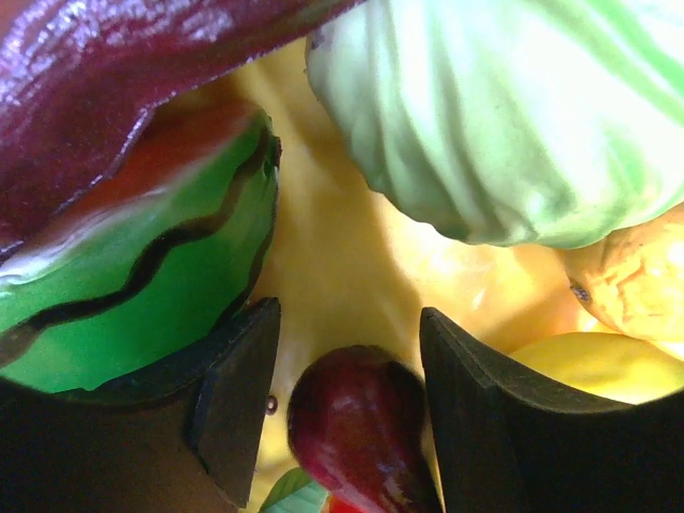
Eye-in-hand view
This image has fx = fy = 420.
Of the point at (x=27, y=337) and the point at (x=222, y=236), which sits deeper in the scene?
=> the point at (x=222, y=236)
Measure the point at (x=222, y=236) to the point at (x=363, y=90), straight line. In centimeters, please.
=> 5.0 cm
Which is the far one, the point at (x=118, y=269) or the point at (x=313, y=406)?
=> the point at (x=313, y=406)
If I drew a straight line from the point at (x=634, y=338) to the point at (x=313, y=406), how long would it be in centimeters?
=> 10.0 cm
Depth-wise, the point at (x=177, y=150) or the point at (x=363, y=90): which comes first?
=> the point at (x=363, y=90)
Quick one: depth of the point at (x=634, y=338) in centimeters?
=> 12.8 cm
